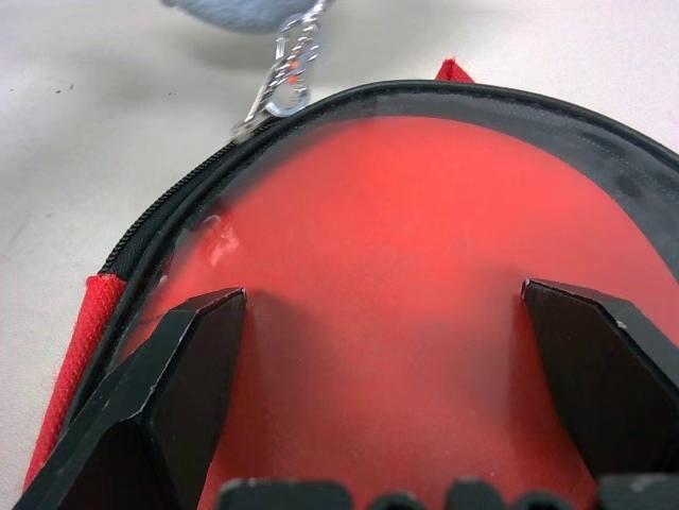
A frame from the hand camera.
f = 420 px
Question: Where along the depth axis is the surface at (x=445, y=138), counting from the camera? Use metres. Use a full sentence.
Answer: The image puts the surface at (x=445, y=138) at a depth of 0.127 m.

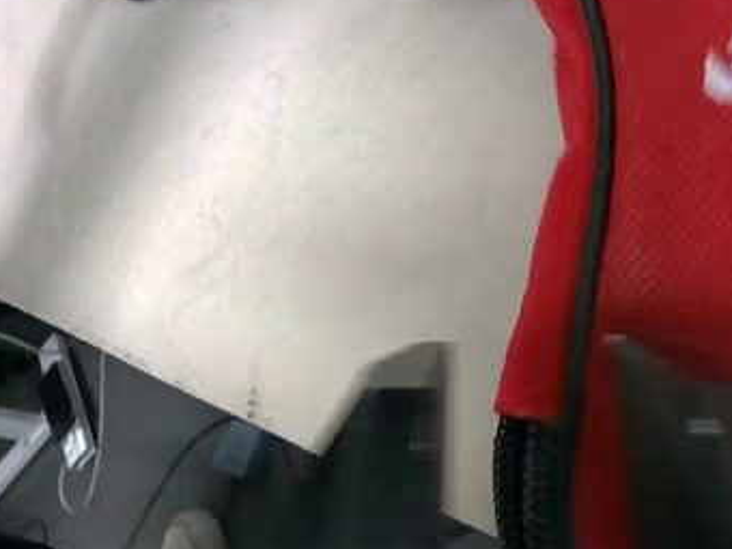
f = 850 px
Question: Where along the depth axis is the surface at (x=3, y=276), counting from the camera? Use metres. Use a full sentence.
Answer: The image puts the surface at (x=3, y=276) at a depth of 0.245 m.

